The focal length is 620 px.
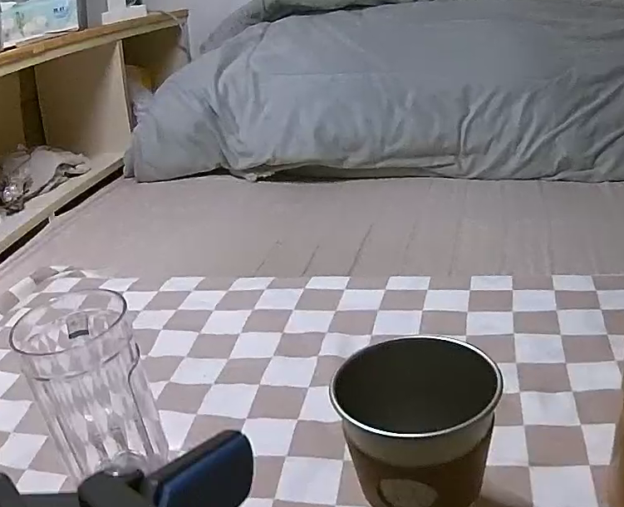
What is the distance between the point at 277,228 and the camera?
3.253ft

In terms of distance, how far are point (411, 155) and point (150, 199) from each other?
0.494 m

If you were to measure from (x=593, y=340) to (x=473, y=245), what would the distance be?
1.319 ft

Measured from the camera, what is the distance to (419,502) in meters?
0.285

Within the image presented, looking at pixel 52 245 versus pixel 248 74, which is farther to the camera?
pixel 248 74

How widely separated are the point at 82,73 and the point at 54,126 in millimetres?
154

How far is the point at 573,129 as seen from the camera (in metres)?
1.057

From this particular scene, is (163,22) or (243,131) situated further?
(163,22)

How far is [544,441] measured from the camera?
1.232 ft

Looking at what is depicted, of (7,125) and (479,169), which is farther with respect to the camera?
(7,125)

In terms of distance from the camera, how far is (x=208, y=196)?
1.141 metres

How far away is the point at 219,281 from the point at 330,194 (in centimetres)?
49.4

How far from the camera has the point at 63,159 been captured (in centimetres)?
118.0

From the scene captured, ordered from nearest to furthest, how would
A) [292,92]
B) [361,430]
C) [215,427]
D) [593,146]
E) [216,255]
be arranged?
[361,430] < [215,427] < [216,255] < [593,146] < [292,92]

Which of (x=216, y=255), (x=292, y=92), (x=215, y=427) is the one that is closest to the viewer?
(x=215, y=427)

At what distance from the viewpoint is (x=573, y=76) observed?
1.089 metres

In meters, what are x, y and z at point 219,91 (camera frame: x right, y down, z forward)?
(-0.191, -0.317, 1.197)

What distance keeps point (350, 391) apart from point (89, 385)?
0.484ft

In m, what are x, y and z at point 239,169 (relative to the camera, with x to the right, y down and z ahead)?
(-0.144, -0.161, 1.199)

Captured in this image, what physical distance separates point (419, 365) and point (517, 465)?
11.0 centimetres

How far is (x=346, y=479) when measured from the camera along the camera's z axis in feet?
1.237

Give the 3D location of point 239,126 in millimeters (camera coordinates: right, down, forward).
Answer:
(-145, -242, 1181)

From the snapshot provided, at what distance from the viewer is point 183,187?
1189 millimetres
